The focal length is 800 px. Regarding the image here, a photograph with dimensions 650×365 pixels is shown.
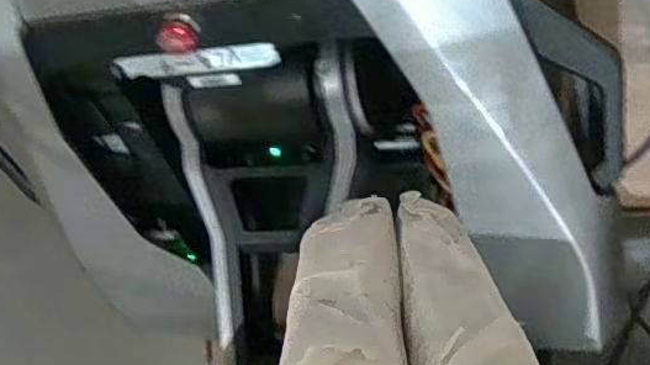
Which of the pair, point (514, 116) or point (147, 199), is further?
point (147, 199)

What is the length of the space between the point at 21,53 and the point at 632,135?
0.601 meters

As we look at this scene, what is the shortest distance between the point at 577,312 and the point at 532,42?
0.302 m

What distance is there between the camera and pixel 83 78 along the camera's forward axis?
25.25 inches

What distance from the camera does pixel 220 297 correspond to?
753mm

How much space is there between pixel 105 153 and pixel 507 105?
369 millimetres

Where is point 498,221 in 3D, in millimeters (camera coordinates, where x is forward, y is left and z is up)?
(649, -142, -33)

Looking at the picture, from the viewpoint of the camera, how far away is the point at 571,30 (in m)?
0.534

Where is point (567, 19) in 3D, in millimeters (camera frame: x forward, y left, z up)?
(537, -160, 106)

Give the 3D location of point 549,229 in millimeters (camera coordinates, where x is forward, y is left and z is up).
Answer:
(649, -184, -40)

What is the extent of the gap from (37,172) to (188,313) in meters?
0.243

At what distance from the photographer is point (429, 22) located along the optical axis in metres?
0.517

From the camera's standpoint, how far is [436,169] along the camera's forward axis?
0.661m

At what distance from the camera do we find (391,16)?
51.6cm

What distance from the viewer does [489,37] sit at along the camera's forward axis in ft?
1.721

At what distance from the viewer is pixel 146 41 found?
0.579 meters

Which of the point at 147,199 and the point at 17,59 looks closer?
the point at 17,59

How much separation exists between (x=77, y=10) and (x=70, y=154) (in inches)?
6.96

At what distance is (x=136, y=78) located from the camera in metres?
0.647

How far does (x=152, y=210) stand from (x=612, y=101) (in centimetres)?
43.9
